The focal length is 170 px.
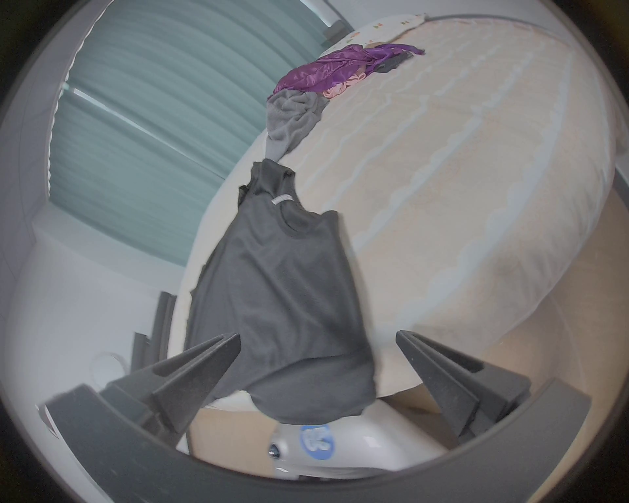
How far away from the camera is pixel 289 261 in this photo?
19.8cm

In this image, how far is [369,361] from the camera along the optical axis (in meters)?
0.105

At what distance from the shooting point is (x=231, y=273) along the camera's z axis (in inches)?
12.35

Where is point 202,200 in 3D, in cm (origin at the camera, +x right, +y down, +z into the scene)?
(-121.8, -55.5, 161.3)

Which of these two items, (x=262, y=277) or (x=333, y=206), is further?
(x=262, y=277)

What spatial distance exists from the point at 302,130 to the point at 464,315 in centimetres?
42.8

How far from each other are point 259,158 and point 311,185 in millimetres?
478

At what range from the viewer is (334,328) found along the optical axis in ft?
0.419

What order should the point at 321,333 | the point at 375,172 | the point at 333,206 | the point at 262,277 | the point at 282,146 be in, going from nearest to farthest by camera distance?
1. the point at 321,333
2. the point at 375,172
3. the point at 333,206
4. the point at 262,277
5. the point at 282,146

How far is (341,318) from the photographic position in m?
0.128

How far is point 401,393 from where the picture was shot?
0.091 meters

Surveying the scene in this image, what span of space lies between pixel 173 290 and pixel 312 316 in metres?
2.733

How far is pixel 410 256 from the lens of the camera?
116mm

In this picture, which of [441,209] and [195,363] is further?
[441,209]

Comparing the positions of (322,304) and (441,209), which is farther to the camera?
(322,304)

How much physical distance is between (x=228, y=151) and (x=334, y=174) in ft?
5.322

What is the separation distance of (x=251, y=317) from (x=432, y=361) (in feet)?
0.707

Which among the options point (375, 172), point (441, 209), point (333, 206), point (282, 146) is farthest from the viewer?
point (282, 146)

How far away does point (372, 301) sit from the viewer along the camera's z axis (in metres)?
0.125

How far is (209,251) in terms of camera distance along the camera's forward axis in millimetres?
568

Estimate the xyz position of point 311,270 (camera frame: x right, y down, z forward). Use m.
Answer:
(-0.003, 0.020, 0.171)

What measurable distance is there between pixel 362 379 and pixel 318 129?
1.398 ft

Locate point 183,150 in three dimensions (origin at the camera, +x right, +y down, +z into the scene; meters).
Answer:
(-1.211, -0.938, 1.181)
